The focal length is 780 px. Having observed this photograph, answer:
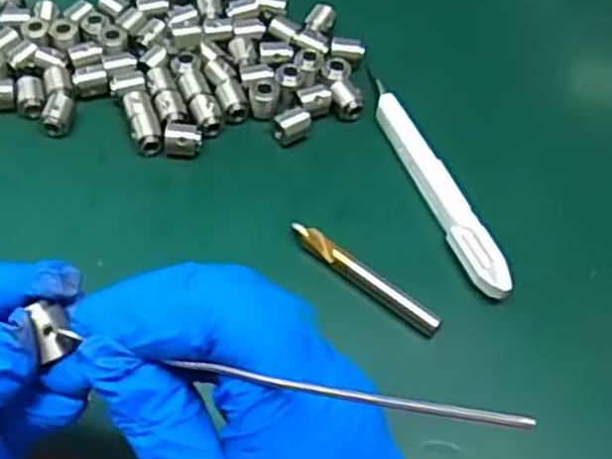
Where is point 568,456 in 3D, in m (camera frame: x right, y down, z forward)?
(0.108, 0.094, 0.335)

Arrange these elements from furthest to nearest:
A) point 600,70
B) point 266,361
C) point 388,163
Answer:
point 600,70
point 388,163
point 266,361

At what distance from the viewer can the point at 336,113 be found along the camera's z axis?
1.396ft

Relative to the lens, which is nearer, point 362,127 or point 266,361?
point 266,361

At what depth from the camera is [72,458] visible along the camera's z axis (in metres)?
0.29

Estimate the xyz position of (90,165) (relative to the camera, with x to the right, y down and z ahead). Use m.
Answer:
(-0.111, -0.034, 0.395)

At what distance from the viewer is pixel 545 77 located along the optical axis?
63.4cm

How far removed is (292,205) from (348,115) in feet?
0.21

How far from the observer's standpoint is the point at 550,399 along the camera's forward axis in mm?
355

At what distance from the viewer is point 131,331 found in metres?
0.20

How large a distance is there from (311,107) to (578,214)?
0.30 metres

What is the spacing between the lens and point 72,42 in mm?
422

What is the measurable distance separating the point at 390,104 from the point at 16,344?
0.25 meters

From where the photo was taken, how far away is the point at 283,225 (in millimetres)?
384

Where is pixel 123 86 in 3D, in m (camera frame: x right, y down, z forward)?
(-0.097, -0.076, 0.411)

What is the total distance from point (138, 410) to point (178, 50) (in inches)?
10.45

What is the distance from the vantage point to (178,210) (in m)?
0.38

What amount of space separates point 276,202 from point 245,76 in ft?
0.25

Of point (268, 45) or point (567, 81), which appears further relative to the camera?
point (567, 81)

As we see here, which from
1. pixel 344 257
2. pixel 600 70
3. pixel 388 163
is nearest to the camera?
pixel 344 257

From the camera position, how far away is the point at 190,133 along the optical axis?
39.7 cm

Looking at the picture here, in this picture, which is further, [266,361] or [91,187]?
[91,187]

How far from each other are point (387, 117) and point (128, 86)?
13.7cm
